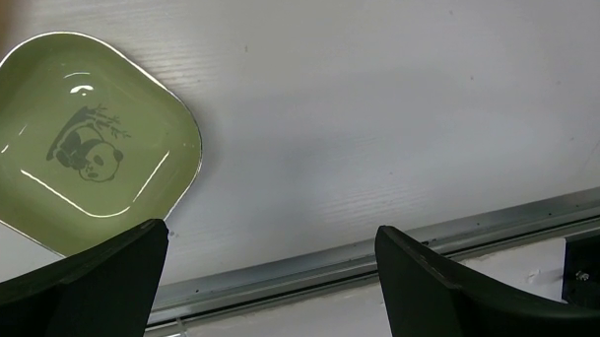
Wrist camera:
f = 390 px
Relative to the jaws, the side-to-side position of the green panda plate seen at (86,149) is 15 cm to the left.
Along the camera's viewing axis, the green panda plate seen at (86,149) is 29 cm out.
